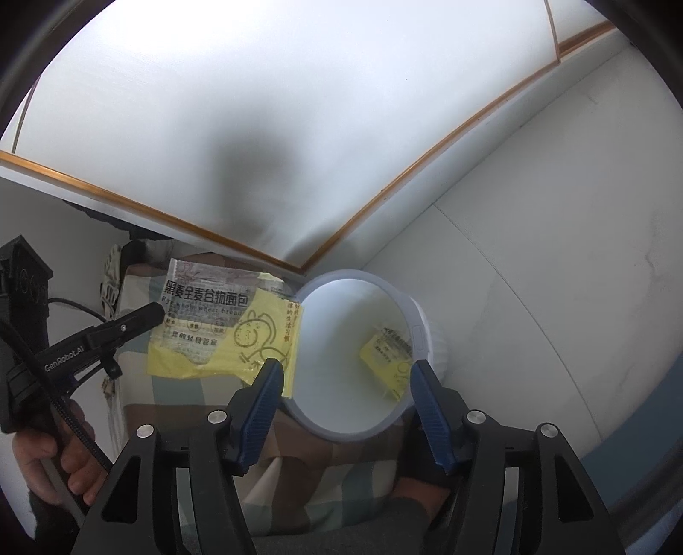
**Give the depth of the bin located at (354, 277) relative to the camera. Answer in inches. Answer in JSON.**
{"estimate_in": 12.3}

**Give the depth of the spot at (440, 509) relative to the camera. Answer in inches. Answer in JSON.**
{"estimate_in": 12.6}

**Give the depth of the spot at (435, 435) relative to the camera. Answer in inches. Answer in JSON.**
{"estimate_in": 3.1}

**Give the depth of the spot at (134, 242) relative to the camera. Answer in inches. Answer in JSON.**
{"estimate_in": 48.2}

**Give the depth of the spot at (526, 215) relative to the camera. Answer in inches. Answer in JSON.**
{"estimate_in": 15.4}

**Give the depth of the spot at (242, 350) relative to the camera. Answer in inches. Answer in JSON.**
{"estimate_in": 7.4}

